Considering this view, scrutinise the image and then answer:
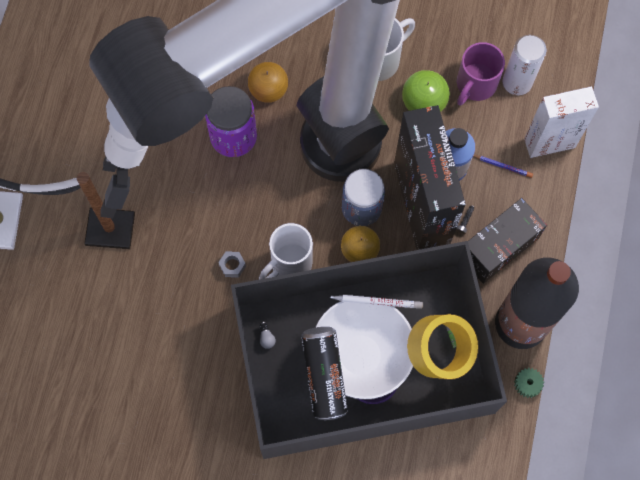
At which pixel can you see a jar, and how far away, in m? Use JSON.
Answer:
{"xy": [363, 197], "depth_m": 1.865}

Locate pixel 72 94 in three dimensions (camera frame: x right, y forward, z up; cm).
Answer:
(-43.5, 203.2, 25.6)

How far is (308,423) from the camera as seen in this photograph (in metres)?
1.858

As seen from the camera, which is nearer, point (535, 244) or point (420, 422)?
point (420, 422)

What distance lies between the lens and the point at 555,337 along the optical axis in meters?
2.728

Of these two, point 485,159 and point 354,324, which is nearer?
point 354,324

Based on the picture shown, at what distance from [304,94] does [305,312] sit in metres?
0.358

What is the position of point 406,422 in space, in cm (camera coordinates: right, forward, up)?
(13.1, 175.9, -27.7)

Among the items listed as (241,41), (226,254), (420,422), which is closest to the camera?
(241,41)

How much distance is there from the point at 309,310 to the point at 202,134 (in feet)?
1.202

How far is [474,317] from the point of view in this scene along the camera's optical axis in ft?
6.112

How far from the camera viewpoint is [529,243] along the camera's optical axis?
192.1 cm

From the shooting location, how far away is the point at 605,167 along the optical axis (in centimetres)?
285.8

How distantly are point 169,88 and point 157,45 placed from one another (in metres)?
0.061

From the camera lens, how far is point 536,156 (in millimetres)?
2001

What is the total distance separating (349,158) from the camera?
190.4 centimetres

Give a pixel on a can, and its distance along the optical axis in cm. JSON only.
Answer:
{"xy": [524, 64], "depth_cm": 192.0}

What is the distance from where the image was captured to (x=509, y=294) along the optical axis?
1782 mm

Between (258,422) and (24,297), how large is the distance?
472 millimetres
